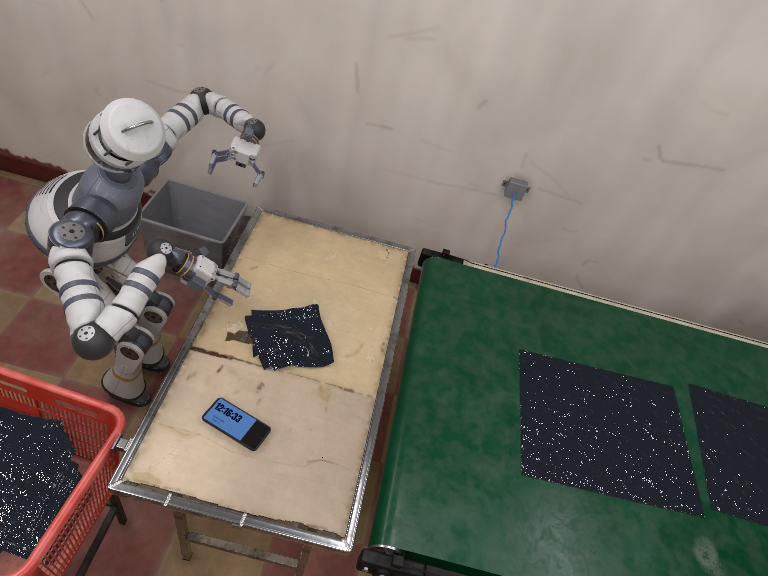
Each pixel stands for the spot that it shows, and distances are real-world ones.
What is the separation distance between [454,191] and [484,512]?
149.6 centimetres

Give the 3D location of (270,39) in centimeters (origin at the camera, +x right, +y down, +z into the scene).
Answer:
(-43.3, -94.7, 217.5)

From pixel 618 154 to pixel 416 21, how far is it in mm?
941

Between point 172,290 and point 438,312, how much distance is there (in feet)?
4.681

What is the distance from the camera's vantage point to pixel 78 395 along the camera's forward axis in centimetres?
141.7

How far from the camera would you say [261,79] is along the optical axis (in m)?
2.302

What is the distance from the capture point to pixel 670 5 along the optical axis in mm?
1850

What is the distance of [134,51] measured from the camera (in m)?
2.314

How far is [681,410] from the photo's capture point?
1.719 m

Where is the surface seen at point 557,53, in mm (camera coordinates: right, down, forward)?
(615, -831, 2022)

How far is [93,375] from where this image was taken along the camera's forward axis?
89.82 inches

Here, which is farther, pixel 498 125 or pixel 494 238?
pixel 494 238

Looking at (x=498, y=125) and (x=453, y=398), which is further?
(x=498, y=125)

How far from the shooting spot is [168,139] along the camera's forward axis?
1760 millimetres

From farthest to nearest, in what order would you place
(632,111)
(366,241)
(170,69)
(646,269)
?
(646,269) → (170,69) → (632,111) → (366,241)

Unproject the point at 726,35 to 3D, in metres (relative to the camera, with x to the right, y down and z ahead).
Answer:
(1.131, -0.834, 1.884)

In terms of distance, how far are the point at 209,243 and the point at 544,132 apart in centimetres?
147.2

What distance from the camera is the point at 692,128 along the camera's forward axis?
212.7 cm

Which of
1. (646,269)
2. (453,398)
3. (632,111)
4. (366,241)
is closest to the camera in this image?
(453,398)

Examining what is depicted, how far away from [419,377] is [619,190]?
4.377 feet

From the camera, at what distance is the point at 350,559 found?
2.015 meters

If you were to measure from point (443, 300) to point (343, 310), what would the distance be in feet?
1.066

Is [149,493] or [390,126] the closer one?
[149,493]
